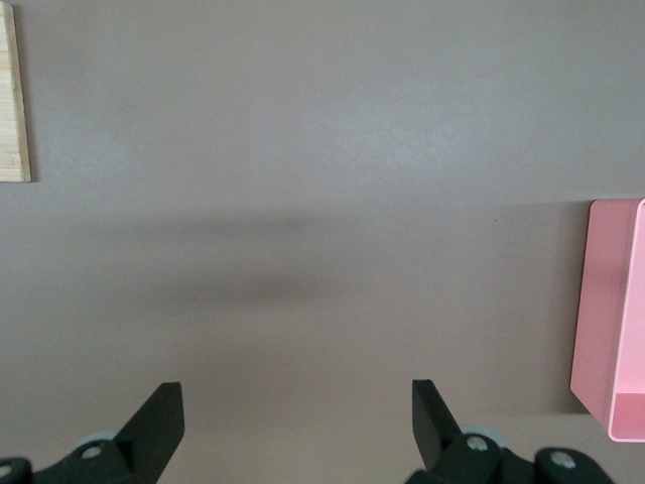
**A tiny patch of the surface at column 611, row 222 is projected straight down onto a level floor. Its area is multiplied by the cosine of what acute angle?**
86°

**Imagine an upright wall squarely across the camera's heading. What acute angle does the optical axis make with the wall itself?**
9°

